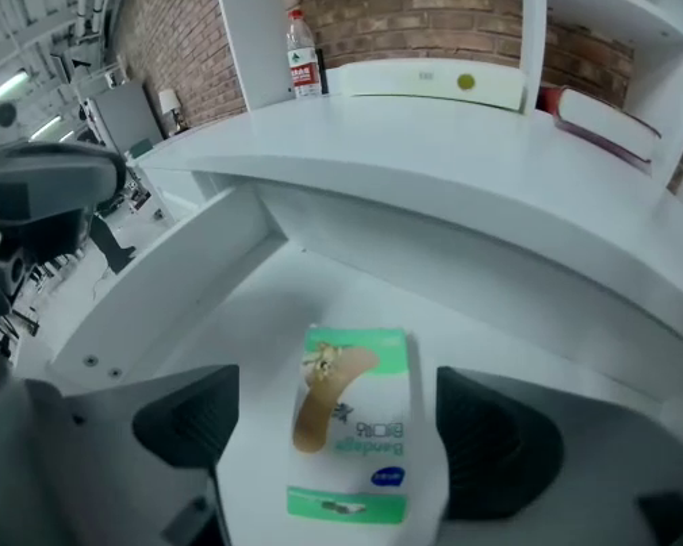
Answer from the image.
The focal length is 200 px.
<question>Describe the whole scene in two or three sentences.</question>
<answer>A gripper with dark fingertips reaches over an open white drawer holding a green and white packet of bandages. On the white desk above are a clear plastic bottle with a red and white label, a pale box-like item with a round yellowish mark, and a book with a dark red cover. Behind the desk is a brick wall, and a large room with ceiling lights and a lamp stretches away to the left.</answer>
<question>Between the surface at (x=314, y=452) and the surface at (x=237, y=212), which is nearer the lens? Reply in plain English.</question>
<answer>The surface at (x=314, y=452), by the look of it.</answer>
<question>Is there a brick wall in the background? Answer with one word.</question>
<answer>Yes</answer>
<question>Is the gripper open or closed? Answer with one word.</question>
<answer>Open</answer>
<question>Please report the distance between the lens and the open desk drawer seen at (x=231, y=318). I need it in inches. Reply in plain English.</question>
<answer>That's 7.1 in.</answer>
